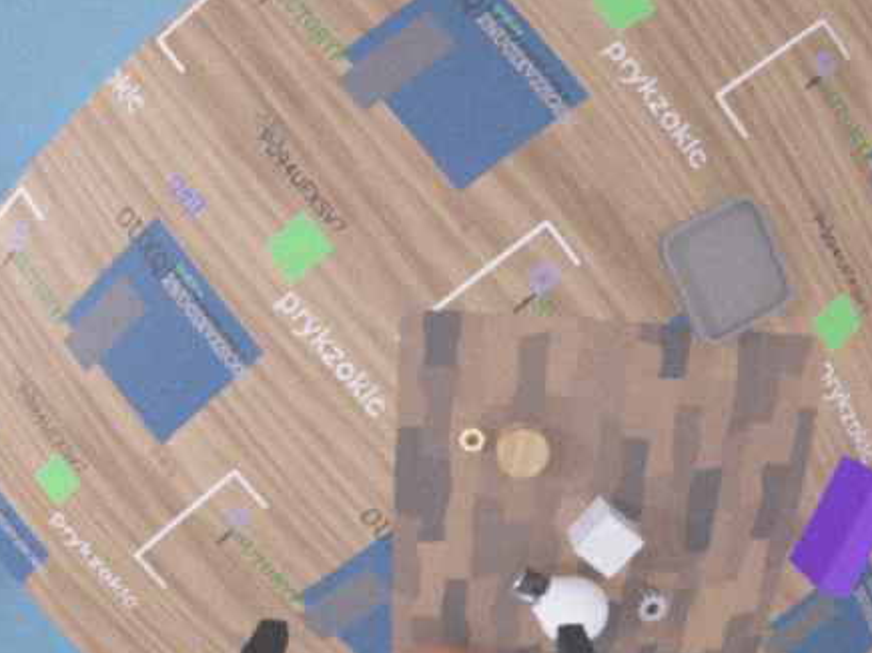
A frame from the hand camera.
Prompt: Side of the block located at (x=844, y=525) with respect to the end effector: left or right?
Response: right

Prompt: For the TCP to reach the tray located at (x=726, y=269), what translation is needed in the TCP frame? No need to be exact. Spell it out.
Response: twenty-one centimetres right, then eight centimetres up, then thirty centimetres forward

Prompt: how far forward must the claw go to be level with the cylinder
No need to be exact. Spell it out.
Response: twenty-eight centimetres

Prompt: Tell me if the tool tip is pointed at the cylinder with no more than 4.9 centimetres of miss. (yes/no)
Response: no

